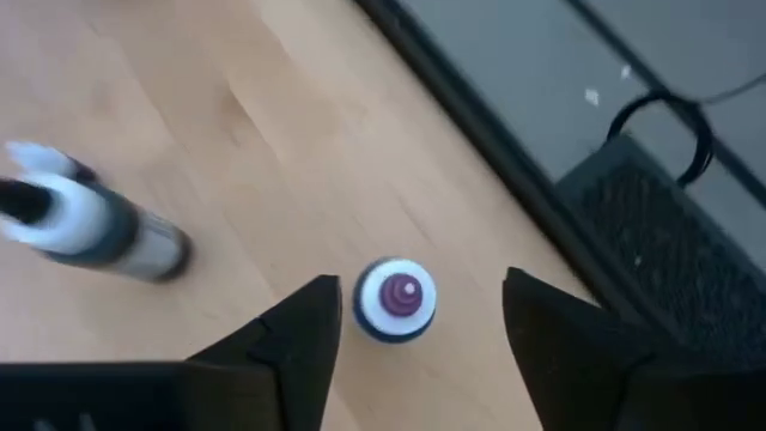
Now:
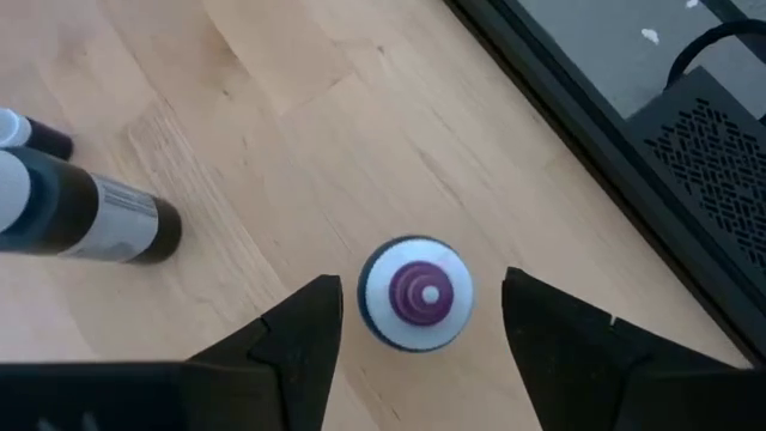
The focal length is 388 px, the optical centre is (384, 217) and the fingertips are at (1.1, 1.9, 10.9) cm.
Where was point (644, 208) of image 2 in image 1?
[569, 244]
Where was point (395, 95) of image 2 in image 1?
[379, 151]
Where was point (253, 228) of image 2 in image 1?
[254, 252]
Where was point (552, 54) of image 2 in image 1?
[503, 130]
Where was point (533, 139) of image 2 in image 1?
[484, 191]
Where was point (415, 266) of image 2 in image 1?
[397, 276]
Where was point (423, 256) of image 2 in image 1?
[402, 270]
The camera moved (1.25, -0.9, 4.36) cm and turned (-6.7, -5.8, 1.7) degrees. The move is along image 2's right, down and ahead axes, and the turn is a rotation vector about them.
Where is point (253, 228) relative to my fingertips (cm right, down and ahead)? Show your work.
Match in image 1: (254, 252)
Lens distortion: small
With the camera's turn undone = (254, 252) rotated by (6.7, 5.8, -1.7) degrees = (297, 209)
Parallax in x = 297 − 253 = 44 px
Pixels from centre = 297 − 384 = -87 px
Depth = (focal length × move right − pixels from centre × move ahead) ÷ parallax = (388 × 1.25 − (-87) × 4.36) ÷ 44 = (485 − (-379.32)) ÷ 44 = 864.32 ÷ 44 = 19.6 cm
Right of the camera = (x − centre x) × depth ÷ focal length = (253 − 384) × 19.6 ÷ 388 = -6.6 cm
Down from the camera = (y − centre y) × depth ÷ focal length = (228 − 217) × 19.6 ÷ 388 = 0.6 cm
Offset = (right, down, depth) − fingertips = (-6.6, 0.6, 19.6) − (1.1, 1.9, 10.9) = (-7.7, -1.3, 8.7) cm
Between the fingers? no
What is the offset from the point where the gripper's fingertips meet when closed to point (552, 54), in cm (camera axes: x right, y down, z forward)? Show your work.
Match in image 1: (503, 130)
Lens distortion: small, but the point shifts too little to triangulate reliably
Depth ≈ 19.2 cm
Right of the camera = (x − centre x) × depth ÷ focal length = (552 − 384) × 19.2 ÷ 388 = 8.3 cm
Down from the camera = (y − centre y) × depth ÷ focal length = (54 − 217) × 19.2 ÷ 388 = -8.1 cm
Offset = (right, down, depth) − fingertips = (8.3, -8.1, 19.2) − (1.1, 1.9, 10.9) = (7.2, -10.0, 8.3) cm
Between the fingers? no
